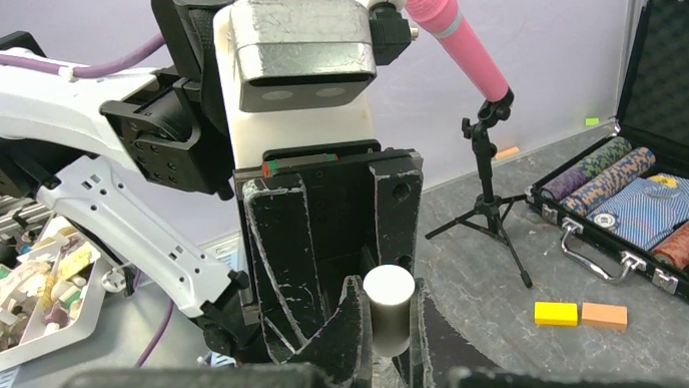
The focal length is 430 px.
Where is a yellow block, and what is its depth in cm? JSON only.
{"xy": [553, 312], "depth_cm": 53.6}
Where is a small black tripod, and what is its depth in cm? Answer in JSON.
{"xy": [494, 111], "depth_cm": 52.8}
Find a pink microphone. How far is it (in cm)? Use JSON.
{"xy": [450, 31], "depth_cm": 41.9}
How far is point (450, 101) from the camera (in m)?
0.78
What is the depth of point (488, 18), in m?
0.70
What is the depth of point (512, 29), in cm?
72.4
